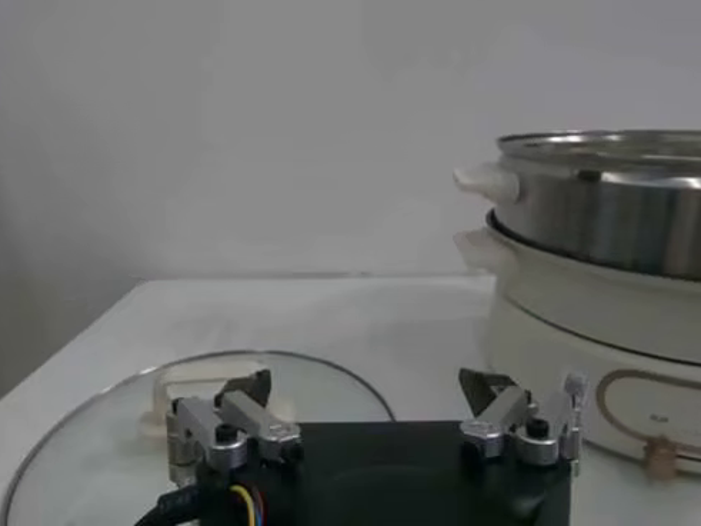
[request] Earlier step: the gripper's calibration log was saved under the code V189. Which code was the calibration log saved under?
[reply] The calibration log was saved under the code V189.
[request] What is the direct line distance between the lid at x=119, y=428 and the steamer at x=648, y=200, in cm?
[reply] 42.2
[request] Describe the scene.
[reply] A white table stands against a plain, pale wall. A cream electric cooker with a metal section on top is on the right, and a round glass lid lies on the left. The gripper's two metal jaws and black body are in the foreground.
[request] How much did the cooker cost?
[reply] The photo can't show what the cooker cost, so I can't tell.
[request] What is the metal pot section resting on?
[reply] The metal section is resting on top of the cream cooker base.
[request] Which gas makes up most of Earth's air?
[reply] Nitrogen makes up most of Earth's air, at about 78 percent.
